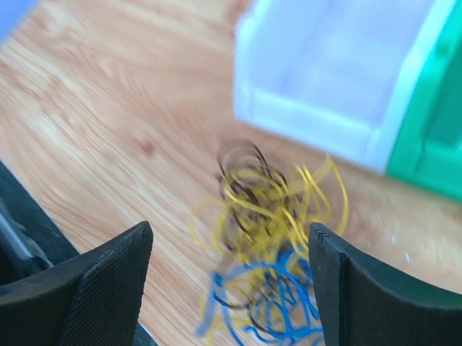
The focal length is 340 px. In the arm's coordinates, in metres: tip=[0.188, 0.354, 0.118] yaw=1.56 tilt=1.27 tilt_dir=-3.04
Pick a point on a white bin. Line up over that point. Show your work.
White bin: pixel (332, 54)
Going straight down, the gripper lands at: (285, 267)
Error right in the image ≈ 0.050 m
Error up in the image ≈ 0.178 m
Image right, in the arm's axes = (cos(yaw), sin(yaw)) = (cos(1.56), sin(1.56)) = (0.011, 1.000)
Image up, in the arm's axes = (-sin(yaw), cos(yaw)) = (-1.000, 0.011)
Move = error right × image right + error up × image up = 0.050 × (0.011, 1.000) + 0.178 × (-1.000, 0.011) = (-0.177, 0.052) m
Target = tip + move = (0.188, 0.354) + (-0.177, 0.052) = (0.011, 0.406) m
Distance to move = √((-0.177)² + 0.052²) = 0.184 m
Lined up to begin with (within 0.02 m)? 0.184 ≥ 0.02, so no
